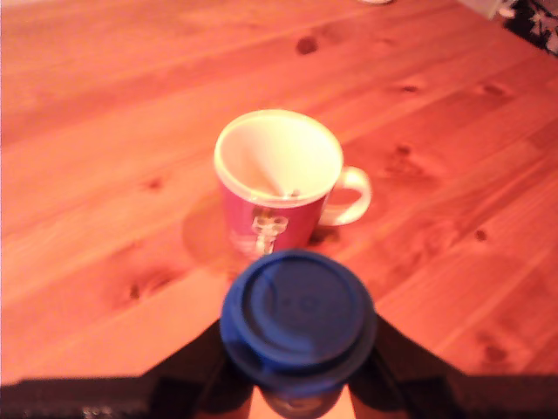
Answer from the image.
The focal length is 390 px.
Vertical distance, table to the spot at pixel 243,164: 6.1 cm
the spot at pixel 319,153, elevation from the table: 8.4 cm
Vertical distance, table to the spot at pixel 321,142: 9.0 cm
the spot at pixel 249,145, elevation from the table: 7.4 cm
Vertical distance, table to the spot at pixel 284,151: 7.1 cm
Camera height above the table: 27.4 cm
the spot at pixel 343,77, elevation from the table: 0.0 cm
